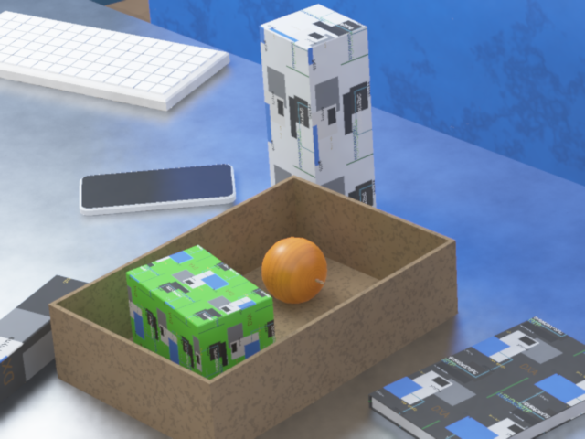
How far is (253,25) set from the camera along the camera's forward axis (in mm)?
2918

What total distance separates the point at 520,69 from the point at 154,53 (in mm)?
398

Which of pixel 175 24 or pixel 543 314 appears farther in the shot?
pixel 175 24

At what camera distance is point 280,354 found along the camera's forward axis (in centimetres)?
200.9

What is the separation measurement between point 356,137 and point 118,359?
1.234ft

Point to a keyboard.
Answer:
(102, 61)

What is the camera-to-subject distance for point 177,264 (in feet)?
6.812

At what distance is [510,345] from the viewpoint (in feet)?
6.873

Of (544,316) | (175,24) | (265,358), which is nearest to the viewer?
(265,358)

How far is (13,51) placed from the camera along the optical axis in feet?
8.816

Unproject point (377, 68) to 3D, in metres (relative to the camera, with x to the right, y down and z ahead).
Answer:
(0.097, -0.173, 2.786)

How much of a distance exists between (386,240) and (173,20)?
902 mm

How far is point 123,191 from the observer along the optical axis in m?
2.400

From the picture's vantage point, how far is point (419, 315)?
213.2 centimetres

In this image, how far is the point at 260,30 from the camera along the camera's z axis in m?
2.262

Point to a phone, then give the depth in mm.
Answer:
(156, 189), 2399 mm

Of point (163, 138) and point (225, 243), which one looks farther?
point (163, 138)

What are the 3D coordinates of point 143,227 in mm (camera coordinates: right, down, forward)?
(-143, 7, 2350)

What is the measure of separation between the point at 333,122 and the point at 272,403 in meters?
0.346
